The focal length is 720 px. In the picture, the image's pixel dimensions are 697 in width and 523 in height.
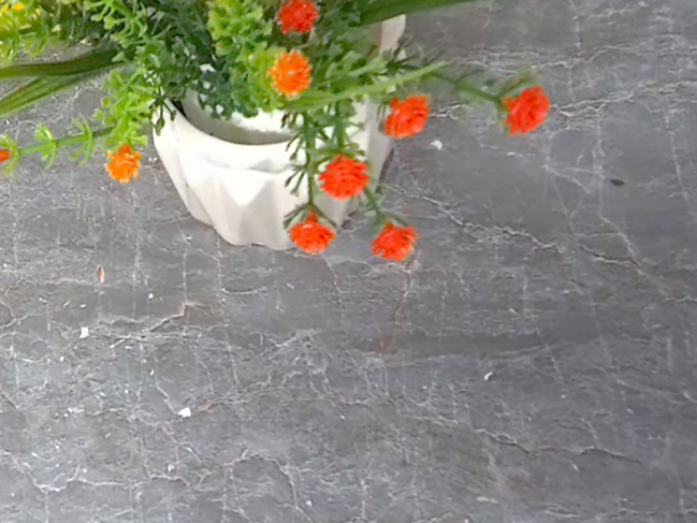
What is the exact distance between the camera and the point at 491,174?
32.1 cm

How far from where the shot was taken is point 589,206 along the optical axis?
0.319 metres

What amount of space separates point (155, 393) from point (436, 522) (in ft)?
0.355

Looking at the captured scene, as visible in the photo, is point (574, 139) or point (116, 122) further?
point (574, 139)

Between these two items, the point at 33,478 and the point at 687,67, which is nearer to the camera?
the point at 33,478

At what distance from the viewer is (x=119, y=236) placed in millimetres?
307

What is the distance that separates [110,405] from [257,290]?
75 millimetres

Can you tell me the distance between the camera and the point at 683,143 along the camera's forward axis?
12.87 inches

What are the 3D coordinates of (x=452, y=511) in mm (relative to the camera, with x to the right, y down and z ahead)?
(31, 81, 287)

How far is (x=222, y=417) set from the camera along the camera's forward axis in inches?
11.39

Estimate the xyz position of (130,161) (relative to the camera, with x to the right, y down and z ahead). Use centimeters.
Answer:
(-5.8, -2.6, 19.2)

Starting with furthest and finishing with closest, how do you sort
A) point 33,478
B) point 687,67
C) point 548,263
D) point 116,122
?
point 687,67
point 548,263
point 33,478
point 116,122

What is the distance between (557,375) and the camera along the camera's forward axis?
302 millimetres

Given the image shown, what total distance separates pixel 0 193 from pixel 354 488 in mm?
192

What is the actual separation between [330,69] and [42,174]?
0.631 feet

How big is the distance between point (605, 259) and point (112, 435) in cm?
19.1

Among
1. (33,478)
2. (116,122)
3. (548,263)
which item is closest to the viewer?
(116,122)

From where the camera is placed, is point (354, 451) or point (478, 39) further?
point (478, 39)

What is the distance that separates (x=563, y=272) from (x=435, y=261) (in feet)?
0.137

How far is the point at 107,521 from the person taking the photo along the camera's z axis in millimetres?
276

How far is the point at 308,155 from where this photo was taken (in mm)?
180

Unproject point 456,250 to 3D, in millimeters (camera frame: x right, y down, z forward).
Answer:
(36, -4, 312)

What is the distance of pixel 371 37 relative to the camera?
0.199 m
